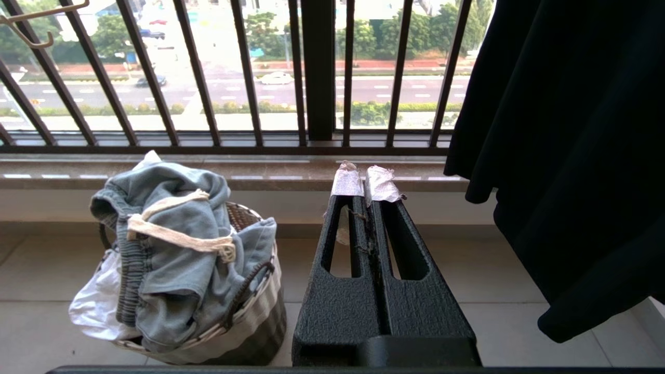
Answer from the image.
Looking through the camera, the garment at 177,244 is about 609 mm away.
Measured from the camera, the laundry basket at 249,311 is 626 mm away.
Along the optical axis, pixel 49,237 lies beyond pixel 17,100 by 264 mm.
From where the picture was taken, pixel 621,95 is about 283 mm away.
The segment joining the garment at 177,244 and the laundry basket at 249,311 has a length of 181 mm.
